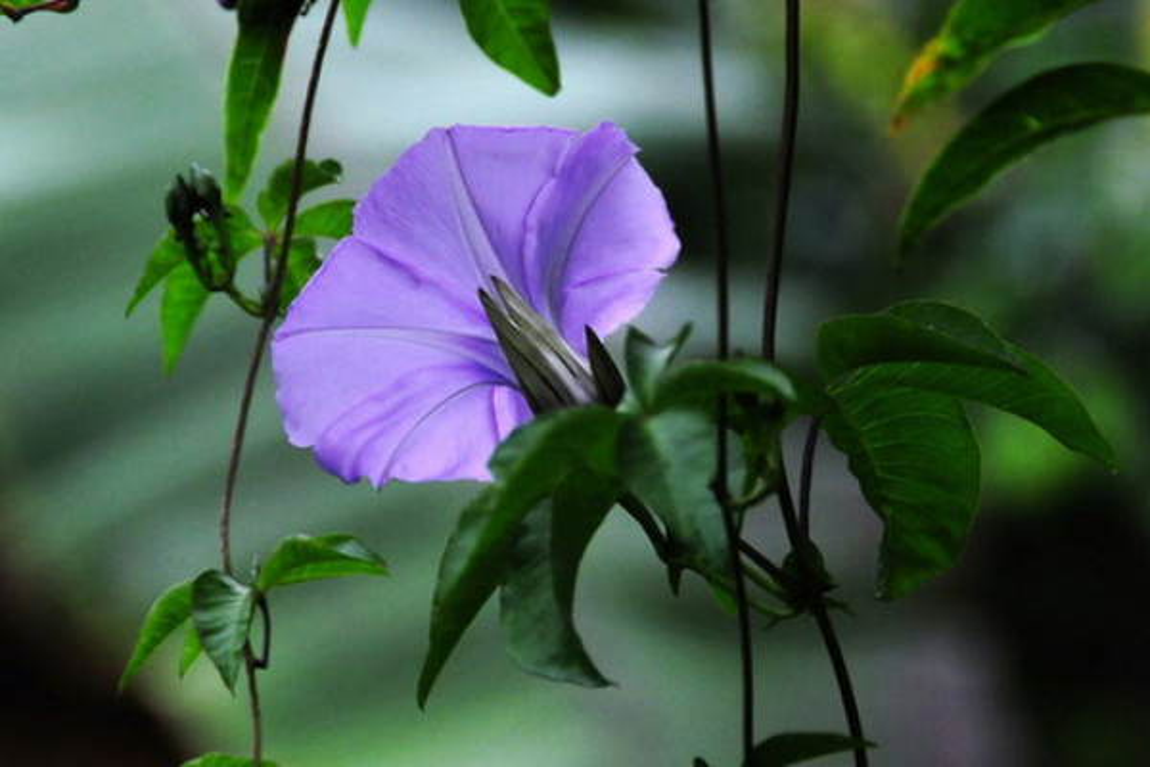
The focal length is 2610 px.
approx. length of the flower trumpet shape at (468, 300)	7.5 centimeters
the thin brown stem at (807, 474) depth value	41.9 centimeters
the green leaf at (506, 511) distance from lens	35.7 centimeters
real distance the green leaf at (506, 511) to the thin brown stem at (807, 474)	7.7 centimeters
